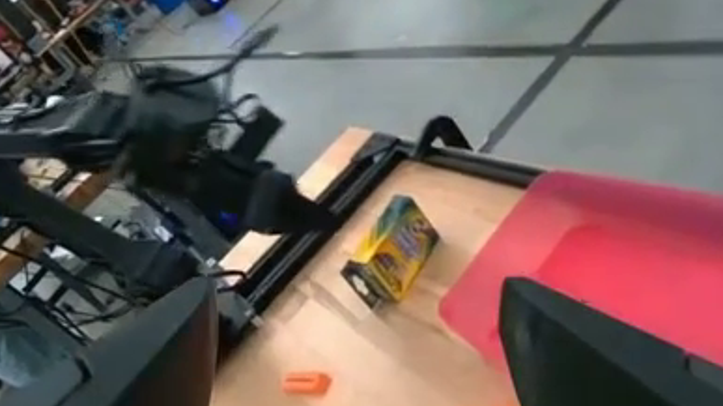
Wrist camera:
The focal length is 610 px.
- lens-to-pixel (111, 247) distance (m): 0.71
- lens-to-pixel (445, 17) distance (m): 3.27
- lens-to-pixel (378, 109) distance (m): 2.96
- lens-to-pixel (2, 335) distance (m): 1.86
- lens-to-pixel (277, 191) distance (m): 0.53
